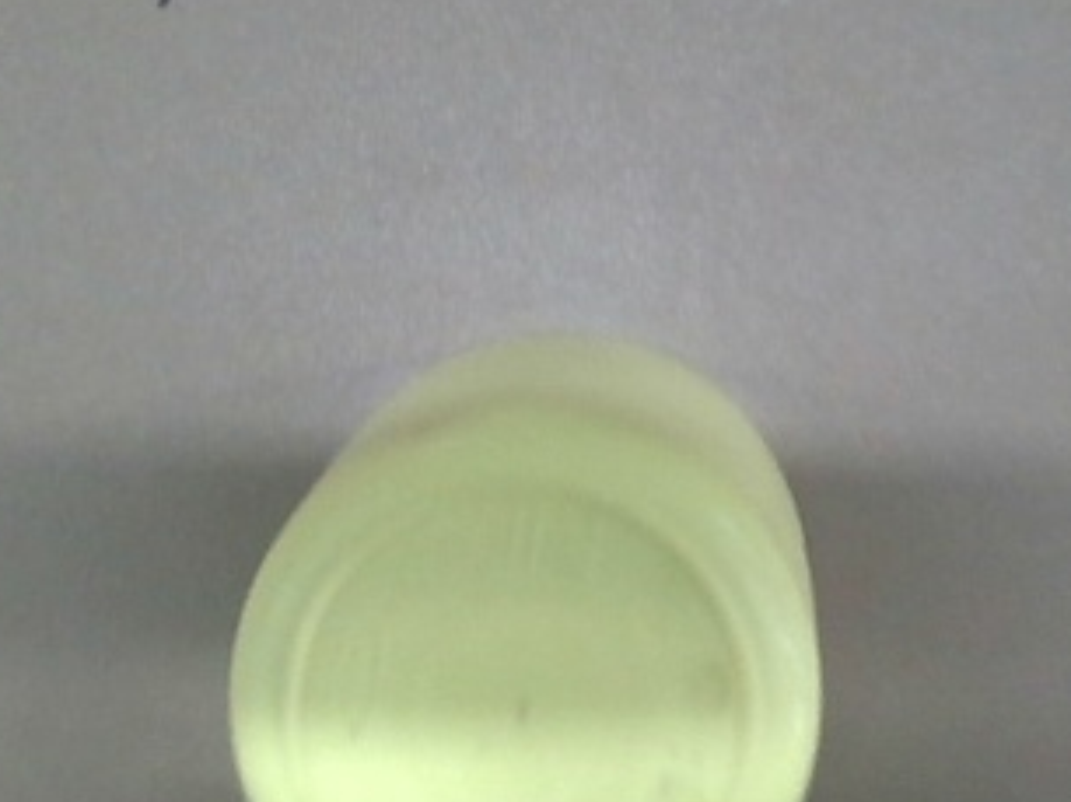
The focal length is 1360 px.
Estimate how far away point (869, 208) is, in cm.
20.6
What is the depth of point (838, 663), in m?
0.208
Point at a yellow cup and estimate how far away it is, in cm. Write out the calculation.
Position in the image: (530, 663)
Opposite edges: (232, 667), (817, 667)
Size in the image = 817 − 232 = 585 px
Actual size ≈ 5.4 cm
Depth = focal length × actual size / size in the image = 1360 × 5.4 / 585 = 12.6 cm
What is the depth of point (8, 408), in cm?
20.6
